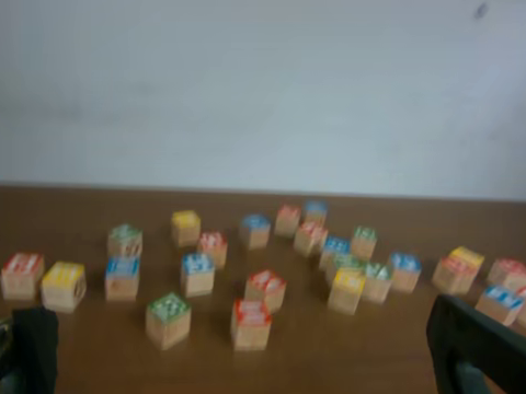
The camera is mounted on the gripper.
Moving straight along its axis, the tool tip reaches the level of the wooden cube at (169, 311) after 17.2 centimeters.
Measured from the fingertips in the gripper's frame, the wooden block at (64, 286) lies 16.0 centimeters to the left, 15.3 centimeters down and 19.6 centimeters forward.
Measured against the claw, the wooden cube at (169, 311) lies left.
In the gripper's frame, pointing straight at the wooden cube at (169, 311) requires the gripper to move down.
